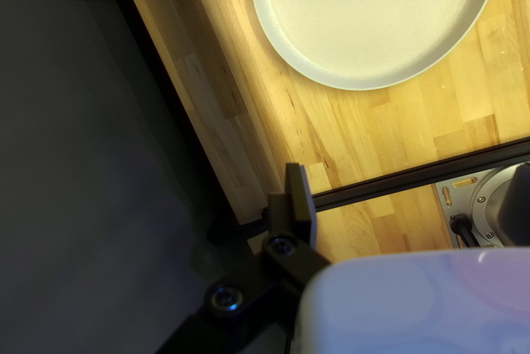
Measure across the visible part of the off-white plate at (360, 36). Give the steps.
Actual size: about 21.4 cm
Edges: (268, 38), (461, 38)
Size in the image = 461 - 268 = 193 px
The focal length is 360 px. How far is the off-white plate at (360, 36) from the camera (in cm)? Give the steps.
Distance = focal length * actual size / size in the image = 360 * 21.4 / 193 = 39.9 cm
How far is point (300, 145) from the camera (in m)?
0.488
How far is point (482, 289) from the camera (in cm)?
6.9
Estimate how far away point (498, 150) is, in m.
0.434
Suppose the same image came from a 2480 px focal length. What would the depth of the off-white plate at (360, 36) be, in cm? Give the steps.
Distance = focal length * actual size / size in the image = 2480 * 21.4 / 193 = 275.0 cm
